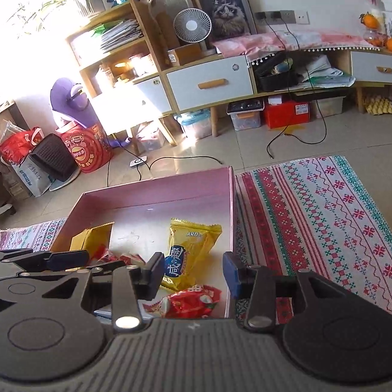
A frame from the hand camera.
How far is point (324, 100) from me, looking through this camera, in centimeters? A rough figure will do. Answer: 96 cm
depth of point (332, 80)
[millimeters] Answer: 825 mm
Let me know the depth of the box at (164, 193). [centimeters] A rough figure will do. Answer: 33 cm
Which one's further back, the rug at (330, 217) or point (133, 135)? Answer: point (133, 135)
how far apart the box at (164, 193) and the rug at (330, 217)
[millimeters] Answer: 231 mm
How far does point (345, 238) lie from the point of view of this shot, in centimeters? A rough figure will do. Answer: 21 cm
